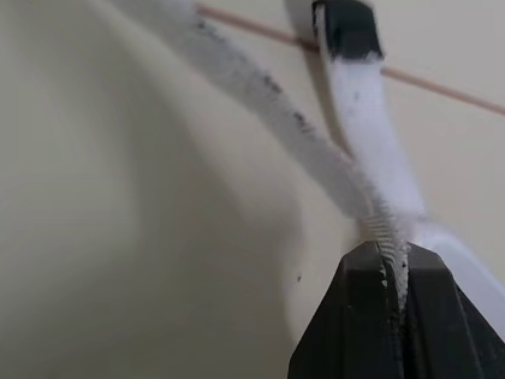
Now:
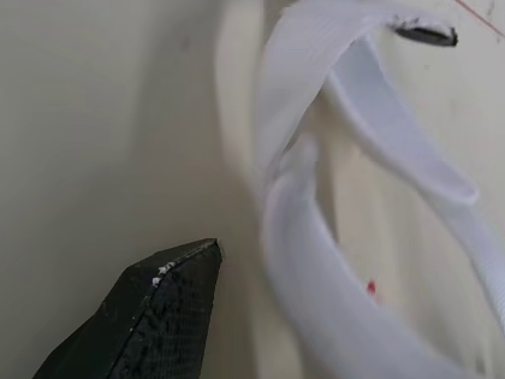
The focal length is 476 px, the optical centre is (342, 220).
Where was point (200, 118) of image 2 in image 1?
hidden
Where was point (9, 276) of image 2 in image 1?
out of view
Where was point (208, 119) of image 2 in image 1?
hidden
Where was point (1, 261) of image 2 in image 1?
out of view
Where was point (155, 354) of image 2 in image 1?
on the gripper
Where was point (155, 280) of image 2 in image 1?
on the gripper
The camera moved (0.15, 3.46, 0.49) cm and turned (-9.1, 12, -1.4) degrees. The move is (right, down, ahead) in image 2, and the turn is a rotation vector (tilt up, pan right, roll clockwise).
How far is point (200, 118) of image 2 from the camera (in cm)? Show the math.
Same point in image 1: hidden, so can't triangulate
Depth: about 10.8 cm
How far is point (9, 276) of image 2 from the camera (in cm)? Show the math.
Same point in image 1: out of view, so can't triangulate
Depth: about 7.5 cm
